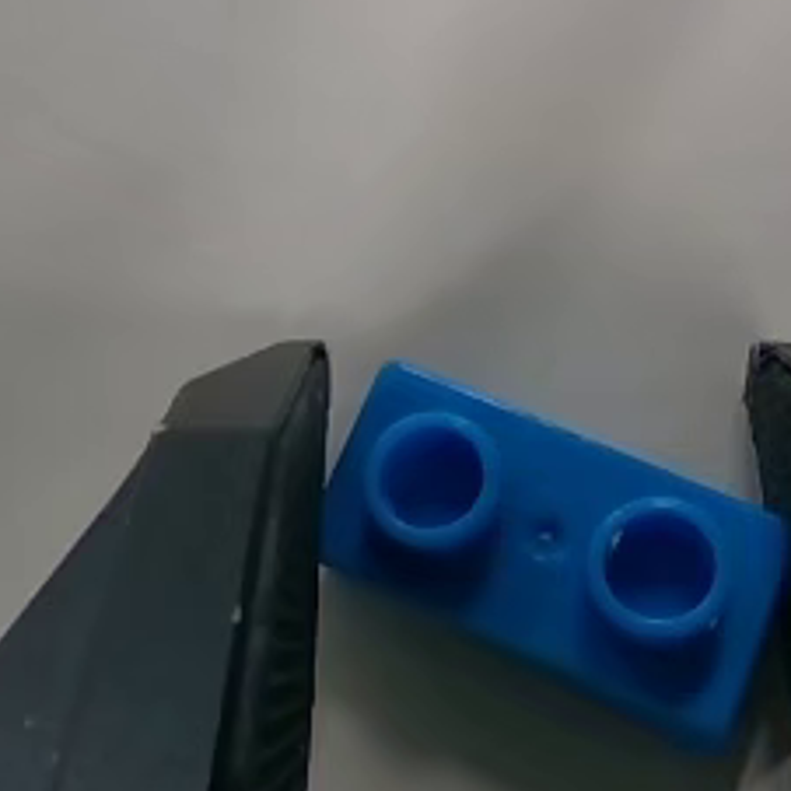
est. length of the small blue two-stud block at pixel (554,586) (centimetres): 3.1
the small blue two-stud block at pixel (554,586) grip opening (centimetres): 1.5
range to the small blue two-stud block at pixel (554,586) (centimetres): 9.2
